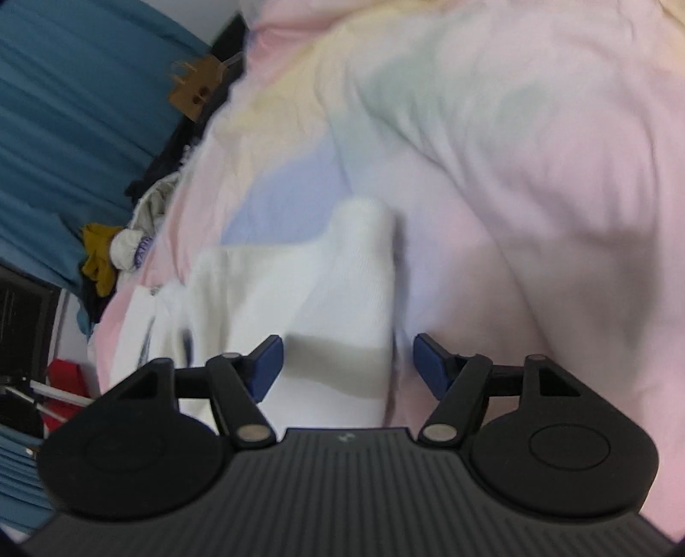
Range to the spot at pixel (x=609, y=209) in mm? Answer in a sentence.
It's 104 mm away.
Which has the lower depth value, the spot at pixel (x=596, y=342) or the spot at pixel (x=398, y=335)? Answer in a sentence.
The spot at pixel (x=596, y=342) is nearer the lens.
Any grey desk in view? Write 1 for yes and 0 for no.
0
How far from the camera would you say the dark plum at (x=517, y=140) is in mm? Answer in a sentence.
I can't see the dark plum here.
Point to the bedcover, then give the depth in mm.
(x=535, y=193), 135 mm
